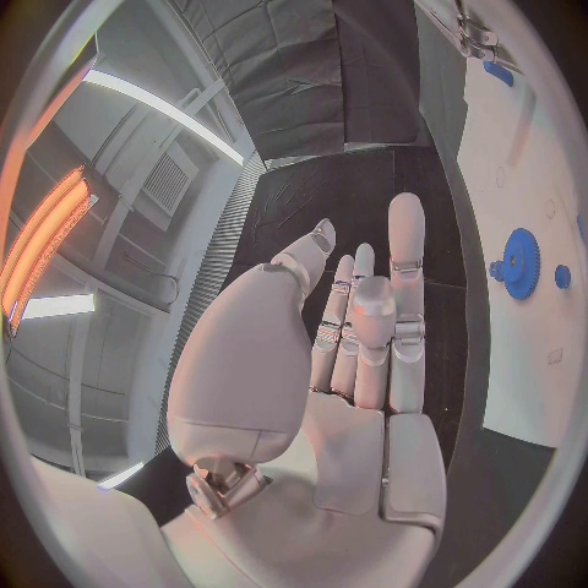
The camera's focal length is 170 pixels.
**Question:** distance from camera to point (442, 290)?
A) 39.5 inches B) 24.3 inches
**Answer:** B

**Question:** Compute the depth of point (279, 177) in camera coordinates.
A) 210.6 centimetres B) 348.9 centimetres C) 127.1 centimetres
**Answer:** C

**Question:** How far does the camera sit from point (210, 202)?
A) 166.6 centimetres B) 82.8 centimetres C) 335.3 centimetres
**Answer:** A

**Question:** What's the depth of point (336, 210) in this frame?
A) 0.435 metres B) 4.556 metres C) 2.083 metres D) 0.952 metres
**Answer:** D

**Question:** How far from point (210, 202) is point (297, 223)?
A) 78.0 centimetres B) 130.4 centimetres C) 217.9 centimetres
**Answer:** B

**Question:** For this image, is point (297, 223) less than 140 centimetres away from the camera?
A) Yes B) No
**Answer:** A

